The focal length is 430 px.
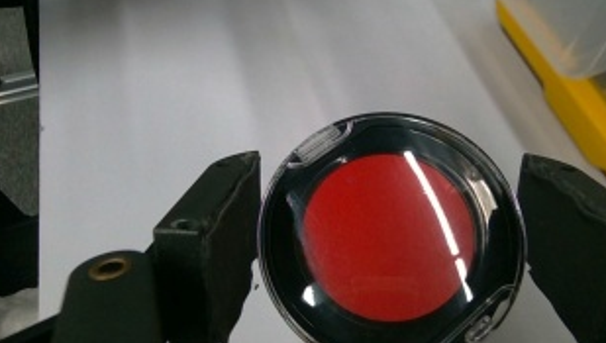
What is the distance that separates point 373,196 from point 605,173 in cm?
20.8

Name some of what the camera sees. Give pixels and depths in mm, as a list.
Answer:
- round red case (393, 242): 80 mm

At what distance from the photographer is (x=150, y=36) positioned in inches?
11.76

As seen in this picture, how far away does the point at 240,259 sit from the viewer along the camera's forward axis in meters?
0.08

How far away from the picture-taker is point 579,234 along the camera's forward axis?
0.07 meters

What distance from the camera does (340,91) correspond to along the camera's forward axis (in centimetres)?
26.5

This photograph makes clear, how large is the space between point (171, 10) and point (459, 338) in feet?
0.99

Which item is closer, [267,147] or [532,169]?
[532,169]

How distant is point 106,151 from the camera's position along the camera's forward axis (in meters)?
0.26

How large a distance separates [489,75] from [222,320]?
244mm

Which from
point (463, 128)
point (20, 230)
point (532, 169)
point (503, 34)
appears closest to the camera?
point (532, 169)

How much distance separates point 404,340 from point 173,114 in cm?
22.7

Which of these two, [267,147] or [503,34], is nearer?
[267,147]

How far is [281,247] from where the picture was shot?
0.08 meters

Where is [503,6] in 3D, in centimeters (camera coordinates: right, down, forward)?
(13.1, -10.8, 26.1)

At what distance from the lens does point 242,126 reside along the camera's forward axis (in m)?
0.26

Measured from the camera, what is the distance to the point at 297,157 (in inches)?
3.49

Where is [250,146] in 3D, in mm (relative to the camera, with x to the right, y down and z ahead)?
(-30, -15, 253)
